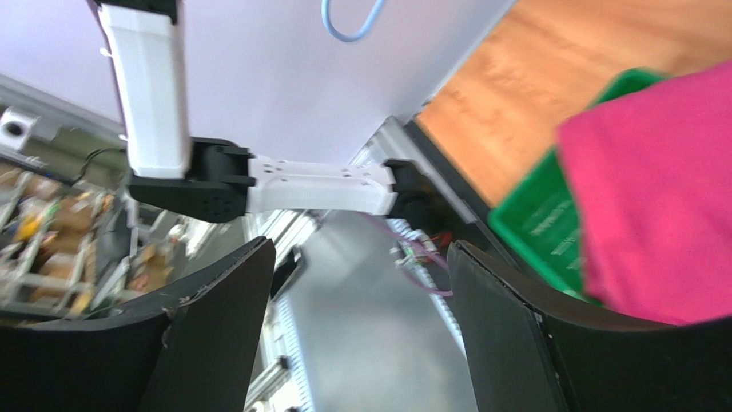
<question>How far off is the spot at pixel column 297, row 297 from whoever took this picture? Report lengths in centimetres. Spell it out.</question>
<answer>eighty-seven centimetres</answer>
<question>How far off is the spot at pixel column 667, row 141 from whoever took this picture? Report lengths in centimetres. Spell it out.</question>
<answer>thirty-six centimetres</answer>
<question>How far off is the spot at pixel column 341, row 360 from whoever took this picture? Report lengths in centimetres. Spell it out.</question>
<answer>seventy centimetres</answer>
